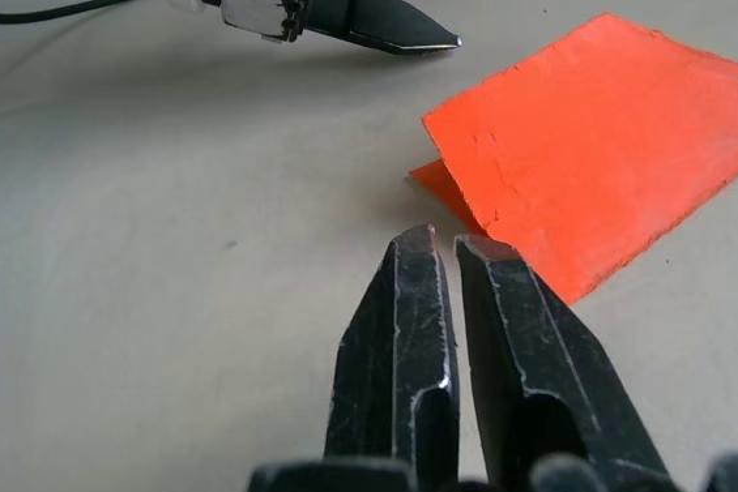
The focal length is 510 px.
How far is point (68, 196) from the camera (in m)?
0.19
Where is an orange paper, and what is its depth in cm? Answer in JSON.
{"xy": [588, 148], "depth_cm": 15.6}
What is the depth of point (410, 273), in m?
0.08
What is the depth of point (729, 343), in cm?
13.4
